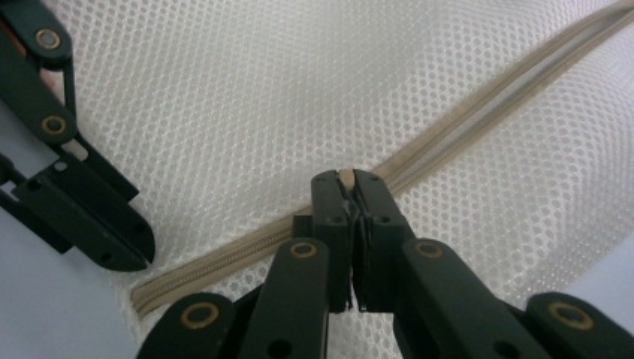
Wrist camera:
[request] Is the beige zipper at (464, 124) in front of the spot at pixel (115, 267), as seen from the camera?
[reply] No
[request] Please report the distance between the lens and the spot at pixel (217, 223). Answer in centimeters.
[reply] 10.0 centimeters
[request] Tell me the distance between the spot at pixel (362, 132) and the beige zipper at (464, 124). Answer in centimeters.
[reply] 4.4 centimeters
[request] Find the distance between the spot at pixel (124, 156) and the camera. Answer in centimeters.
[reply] 12.5 centimeters
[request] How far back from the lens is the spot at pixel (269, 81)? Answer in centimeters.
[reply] 14.6 centimeters
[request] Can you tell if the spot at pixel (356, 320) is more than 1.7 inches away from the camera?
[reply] Yes
